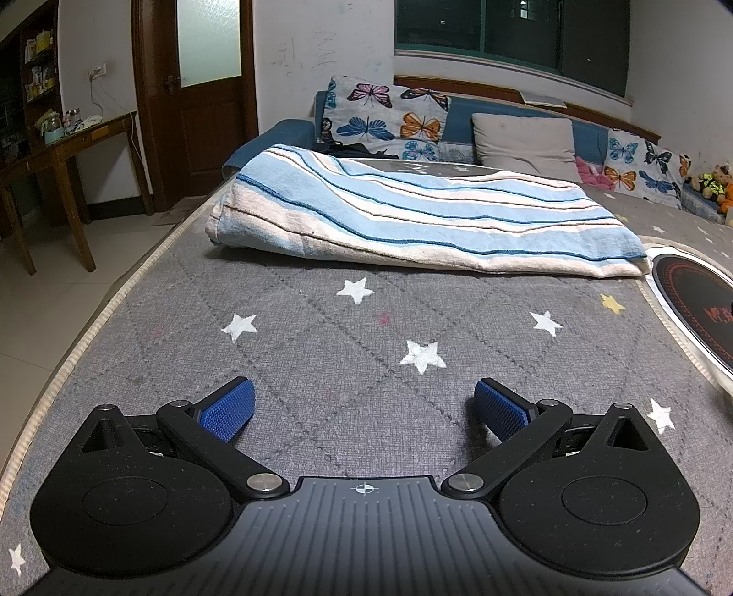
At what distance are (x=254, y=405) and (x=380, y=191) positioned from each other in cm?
23.5

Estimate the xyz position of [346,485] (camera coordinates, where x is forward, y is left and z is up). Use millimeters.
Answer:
(61, 4, -37)

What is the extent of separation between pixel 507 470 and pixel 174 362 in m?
0.174

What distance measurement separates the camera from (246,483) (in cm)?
6.0

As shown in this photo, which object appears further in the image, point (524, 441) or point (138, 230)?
point (138, 230)

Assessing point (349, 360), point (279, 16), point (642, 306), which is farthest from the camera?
point (279, 16)

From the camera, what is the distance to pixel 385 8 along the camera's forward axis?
1336 millimetres

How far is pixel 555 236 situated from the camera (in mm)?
260

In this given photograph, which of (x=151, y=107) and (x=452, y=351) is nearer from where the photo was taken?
(x=452, y=351)

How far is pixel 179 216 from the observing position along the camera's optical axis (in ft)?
6.507

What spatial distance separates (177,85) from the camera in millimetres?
1759

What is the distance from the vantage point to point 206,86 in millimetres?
1759

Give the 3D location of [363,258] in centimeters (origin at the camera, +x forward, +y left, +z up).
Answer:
(23.8, 0.1, 2.9)

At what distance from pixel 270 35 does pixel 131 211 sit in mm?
1589

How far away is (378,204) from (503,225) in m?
0.114

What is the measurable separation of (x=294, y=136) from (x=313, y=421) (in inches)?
55.19

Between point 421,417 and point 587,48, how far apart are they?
317.5cm

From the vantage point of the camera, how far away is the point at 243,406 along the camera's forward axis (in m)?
0.130

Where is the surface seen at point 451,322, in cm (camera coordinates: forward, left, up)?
(20.0, -5.1, -1.3)

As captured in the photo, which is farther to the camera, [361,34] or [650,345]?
[361,34]

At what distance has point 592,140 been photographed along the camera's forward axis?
4.956 ft

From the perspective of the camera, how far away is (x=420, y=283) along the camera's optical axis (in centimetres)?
23.1

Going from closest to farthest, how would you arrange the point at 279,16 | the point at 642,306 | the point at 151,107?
the point at 642,306 → the point at 279,16 → the point at 151,107
